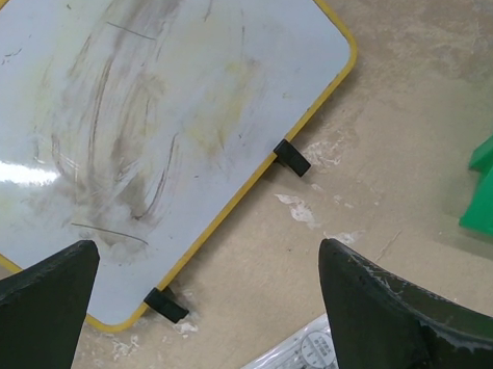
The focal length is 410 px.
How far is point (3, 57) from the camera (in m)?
0.26
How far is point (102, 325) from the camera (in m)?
0.30
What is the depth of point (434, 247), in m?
0.30
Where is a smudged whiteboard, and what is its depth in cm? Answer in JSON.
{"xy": [125, 97], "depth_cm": 28.2}
